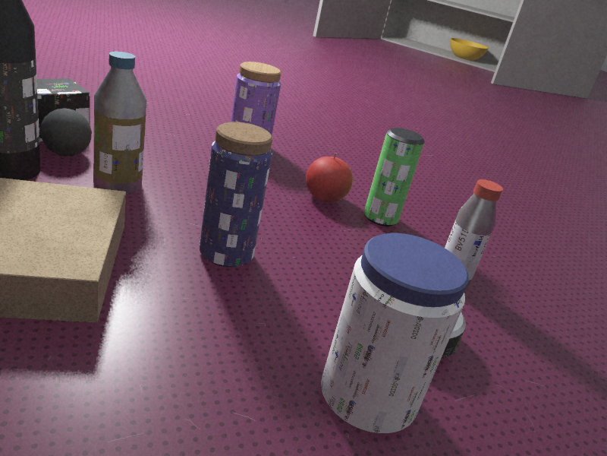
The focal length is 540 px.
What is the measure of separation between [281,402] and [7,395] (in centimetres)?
21.2

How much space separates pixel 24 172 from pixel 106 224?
0.214 meters

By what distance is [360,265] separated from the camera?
416 millimetres

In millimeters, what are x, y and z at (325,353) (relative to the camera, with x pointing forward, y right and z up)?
(519, 21, -121)

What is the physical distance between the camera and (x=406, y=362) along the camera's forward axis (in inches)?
15.79

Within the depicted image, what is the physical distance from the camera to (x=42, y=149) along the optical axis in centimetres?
77.5

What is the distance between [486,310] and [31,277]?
0.489 metres

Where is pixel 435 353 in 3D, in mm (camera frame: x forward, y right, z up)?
(407, 100, -95)

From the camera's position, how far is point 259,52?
161.5 centimetres

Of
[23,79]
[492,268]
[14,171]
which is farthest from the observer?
[492,268]

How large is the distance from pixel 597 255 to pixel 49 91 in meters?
0.864

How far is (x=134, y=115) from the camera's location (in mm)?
664

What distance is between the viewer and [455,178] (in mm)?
1008

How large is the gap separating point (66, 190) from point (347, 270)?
335 mm

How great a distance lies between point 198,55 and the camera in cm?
143.5

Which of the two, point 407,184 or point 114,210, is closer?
point 114,210

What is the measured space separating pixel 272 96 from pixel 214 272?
1.273 ft

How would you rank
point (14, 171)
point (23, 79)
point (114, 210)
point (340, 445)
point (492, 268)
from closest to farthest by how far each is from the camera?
1. point (340, 445)
2. point (114, 210)
3. point (23, 79)
4. point (14, 171)
5. point (492, 268)

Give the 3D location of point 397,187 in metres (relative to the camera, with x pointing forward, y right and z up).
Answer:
(0.744, 0.131, 0.056)

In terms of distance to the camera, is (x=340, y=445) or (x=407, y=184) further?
(x=407, y=184)

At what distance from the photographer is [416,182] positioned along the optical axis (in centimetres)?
95.5

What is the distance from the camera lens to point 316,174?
2.547ft

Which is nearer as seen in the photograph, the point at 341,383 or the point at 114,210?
the point at 341,383
